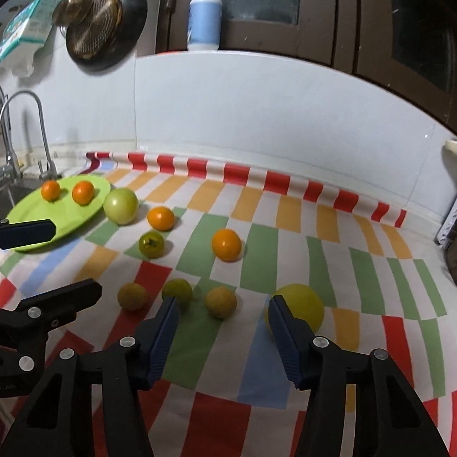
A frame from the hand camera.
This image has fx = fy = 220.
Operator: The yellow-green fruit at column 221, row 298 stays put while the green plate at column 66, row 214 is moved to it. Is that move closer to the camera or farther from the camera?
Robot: closer
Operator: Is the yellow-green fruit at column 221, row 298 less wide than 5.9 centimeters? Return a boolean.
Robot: true
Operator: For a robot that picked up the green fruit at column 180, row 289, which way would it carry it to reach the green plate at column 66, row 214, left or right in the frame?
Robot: left
